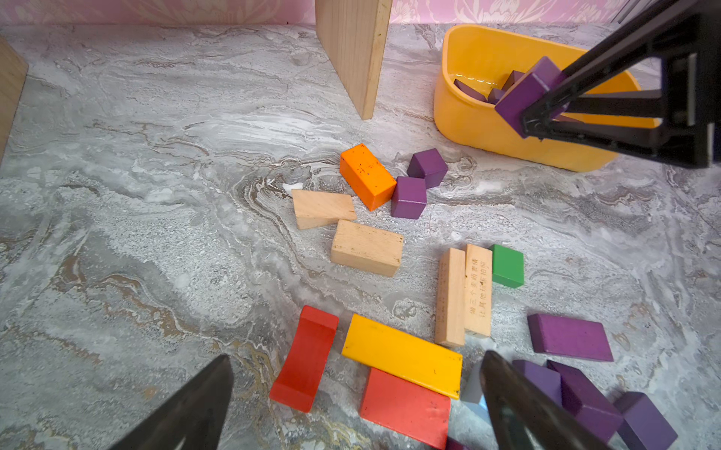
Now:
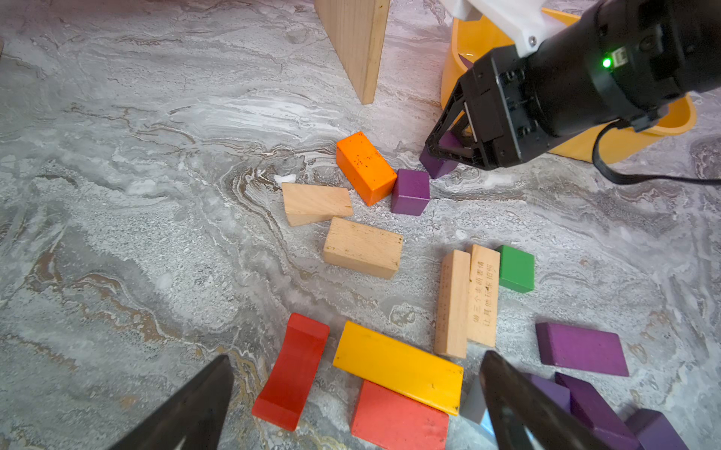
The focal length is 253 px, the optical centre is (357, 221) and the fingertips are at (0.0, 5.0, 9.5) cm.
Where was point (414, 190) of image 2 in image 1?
[413, 194]
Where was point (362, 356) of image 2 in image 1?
[368, 346]
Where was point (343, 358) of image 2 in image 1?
[351, 347]
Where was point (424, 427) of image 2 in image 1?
[428, 409]
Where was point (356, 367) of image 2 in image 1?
[363, 356]
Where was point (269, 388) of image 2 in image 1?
[284, 374]
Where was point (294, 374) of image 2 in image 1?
[308, 361]
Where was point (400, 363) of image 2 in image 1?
[404, 351]
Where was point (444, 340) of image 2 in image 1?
[444, 329]
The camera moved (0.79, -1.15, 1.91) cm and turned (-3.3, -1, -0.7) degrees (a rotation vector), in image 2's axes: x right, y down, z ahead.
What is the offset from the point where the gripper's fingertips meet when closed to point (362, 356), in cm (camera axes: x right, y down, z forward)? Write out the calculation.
Same point in image 1: (368, 346)
Lens distortion: small
Corrected for the turn = (368, 346) rotated by (3.3, 1, 0.7) degrees = (371, 329)
Shift in y = 329 - 356 = -27 px
Pixels from centre = 329 - 221 = 108 px
Depth = (focal length * move down - pixels from centre * move ahead) / shift = (253 * (-1.15) - 108 * 1.91) / (-27) = (-290.95 - 206.28) / (-27) = -497.23 / (-27) = 18.4 cm
Right of the camera: about 0.3 cm
Down from the camera: about 9.3 cm
From the fingertips = (right, down, depth) - fingertips = (0.3, 9.3, 18.4) - (0.0, 5.0, 9.5) = (0.3, 4.3, 8.9) cm
Between the fingers? no
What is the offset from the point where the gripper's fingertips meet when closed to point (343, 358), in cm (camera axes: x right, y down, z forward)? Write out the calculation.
Same point in image 1: (351, 347)
Lens distortion: small
Corrected for the turn = (351, 347) rotated by (3.3, 1, 0.7) degrees = (354, 329)
Shift in y = 329 - 358 = -29 px
Pixels from centre = 329 - 221 = 108 px
Depth = (focal length * move down - pixels from centre * move ahead) / shift = (253 * (-1.15) - 108 * 1.91) / (-29) = (-290.95 - 206.28) / (-29) = -497.23 / (-29) = 17.1 cm
Right of the camera: about -1.0 cm
Down from the camera: about 8.7 cm
From the fingertips = (right, down, depth) - fingertips = (-1.0, 8.7, 17.1) - (0.0, 5.0, 9.5) = (-1.0, 3.7, 7.6) cm
Between the fingers? no
